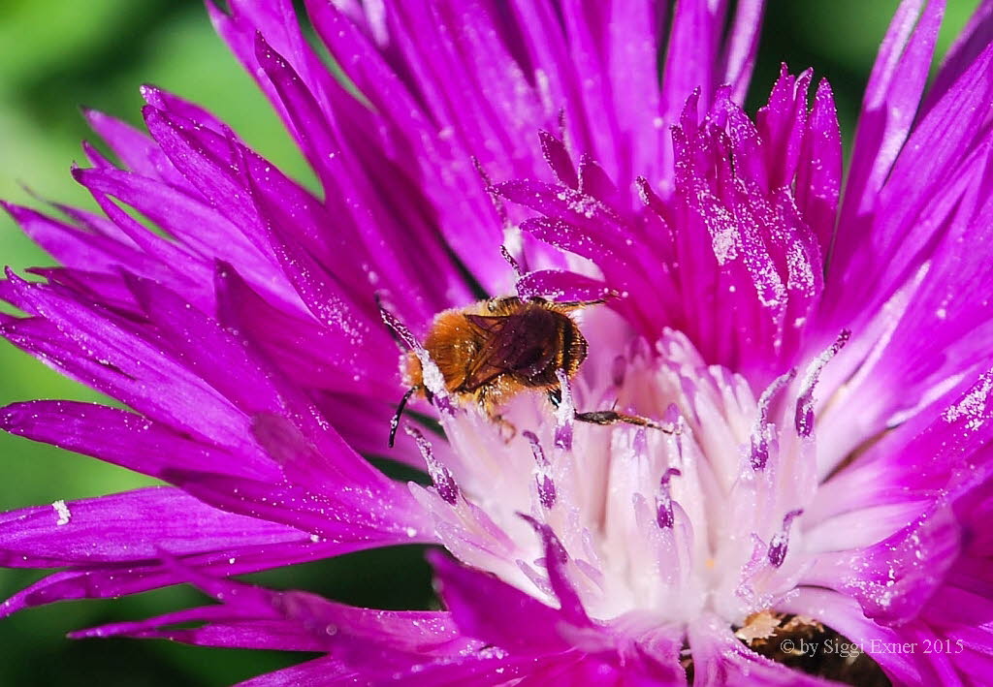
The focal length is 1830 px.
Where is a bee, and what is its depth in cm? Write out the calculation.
Position in the image: (502, 356)
Endpoints: (403, 356), (669, 431)
Apparent size = √((669 - 403)² + (431 - 356)²) = 276 px
True size ≈ 1.4 cm
Distance from the camera = focal length × true size / apparent size = 1830 × 1.4 / 276 = 9.3 cm
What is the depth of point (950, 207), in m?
0.091
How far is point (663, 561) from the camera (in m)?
0.088
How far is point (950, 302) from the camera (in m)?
0.090
